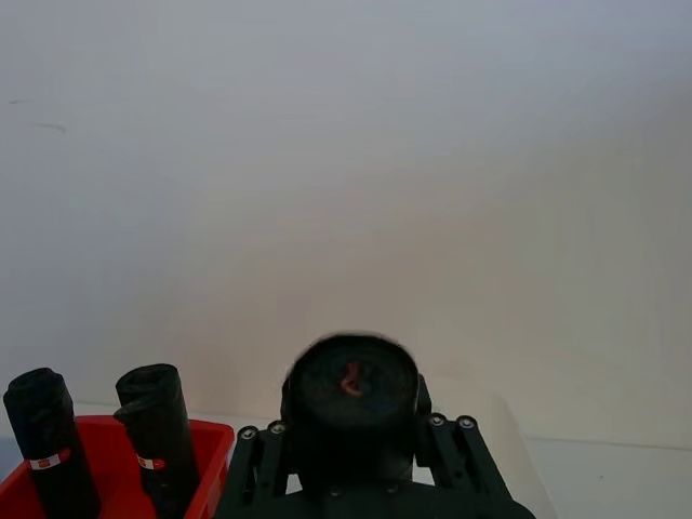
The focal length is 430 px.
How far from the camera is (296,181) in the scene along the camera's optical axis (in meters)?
0.42

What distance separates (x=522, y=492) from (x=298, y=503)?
0.993 feet

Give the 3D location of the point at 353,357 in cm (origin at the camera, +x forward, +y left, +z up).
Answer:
(14.0, -0.3, -3.2)

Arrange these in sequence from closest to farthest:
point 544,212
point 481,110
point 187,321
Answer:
point 481,110 → point 544,212 → point 187,321

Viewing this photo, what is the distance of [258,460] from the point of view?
13.1 centimetres

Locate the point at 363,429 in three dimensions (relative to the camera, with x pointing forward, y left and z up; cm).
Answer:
(12.1, -0.5, -4.8)

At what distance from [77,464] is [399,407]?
369 millimetres

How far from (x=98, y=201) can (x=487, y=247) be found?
0.40 metres

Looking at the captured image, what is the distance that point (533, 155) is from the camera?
0.38 meters

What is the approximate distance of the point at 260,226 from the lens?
0.44m

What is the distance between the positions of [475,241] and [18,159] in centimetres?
47.6

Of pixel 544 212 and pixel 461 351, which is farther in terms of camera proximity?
pixel 461 351

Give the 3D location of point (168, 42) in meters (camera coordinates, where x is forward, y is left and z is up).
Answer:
(0.384, 0.161, 0.198)

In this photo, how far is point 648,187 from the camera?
381 mm

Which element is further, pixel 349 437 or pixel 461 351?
pixel 461 351

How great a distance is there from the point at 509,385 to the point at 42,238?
0.55 meters

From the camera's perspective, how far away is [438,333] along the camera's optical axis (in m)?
0.46

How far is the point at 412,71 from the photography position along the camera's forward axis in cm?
37.0

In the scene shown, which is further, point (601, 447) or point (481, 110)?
point (601, 447)

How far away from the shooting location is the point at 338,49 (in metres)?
0.37

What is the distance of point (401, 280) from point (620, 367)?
252 mm

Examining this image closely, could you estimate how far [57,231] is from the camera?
464 millimetres

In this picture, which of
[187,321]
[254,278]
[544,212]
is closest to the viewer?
[544,212]
